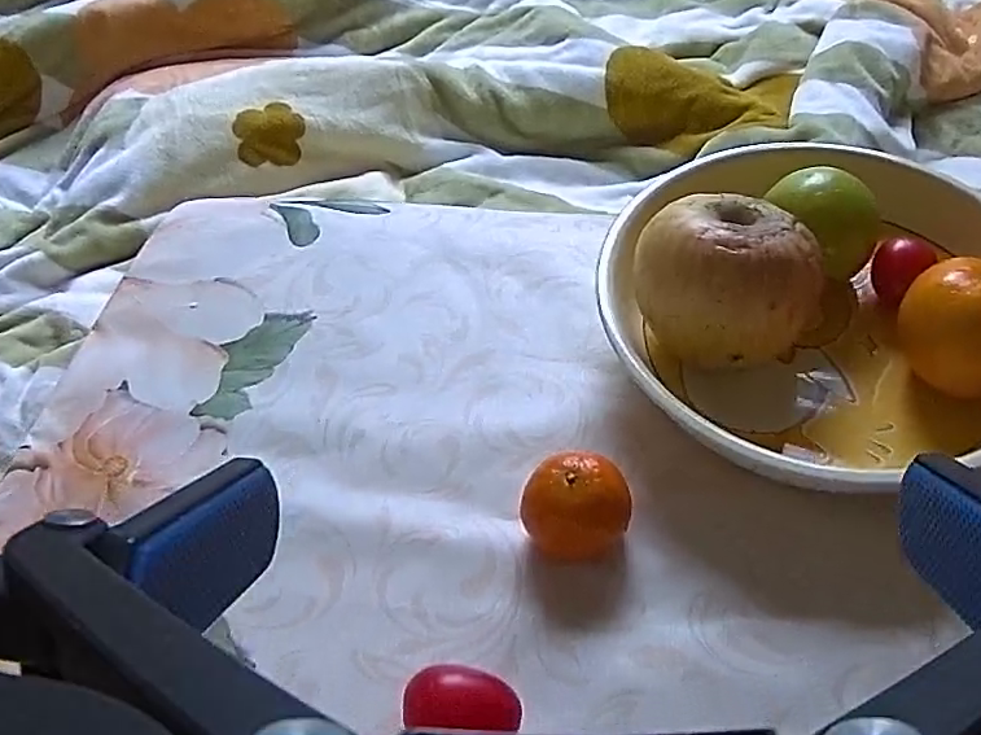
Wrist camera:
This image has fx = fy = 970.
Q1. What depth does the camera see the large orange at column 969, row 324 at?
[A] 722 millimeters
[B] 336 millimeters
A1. B

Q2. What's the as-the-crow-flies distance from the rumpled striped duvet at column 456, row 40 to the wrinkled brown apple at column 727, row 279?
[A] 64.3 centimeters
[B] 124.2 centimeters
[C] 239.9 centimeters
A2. A

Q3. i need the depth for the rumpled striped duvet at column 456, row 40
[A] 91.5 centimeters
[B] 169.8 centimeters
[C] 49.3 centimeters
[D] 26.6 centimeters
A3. A

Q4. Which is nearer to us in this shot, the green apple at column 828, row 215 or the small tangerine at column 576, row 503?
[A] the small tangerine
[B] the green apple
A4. A

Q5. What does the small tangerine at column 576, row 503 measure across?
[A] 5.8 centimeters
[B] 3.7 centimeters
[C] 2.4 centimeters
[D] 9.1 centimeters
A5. B

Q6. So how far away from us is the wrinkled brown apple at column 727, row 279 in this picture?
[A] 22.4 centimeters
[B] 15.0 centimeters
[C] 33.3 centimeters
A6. C

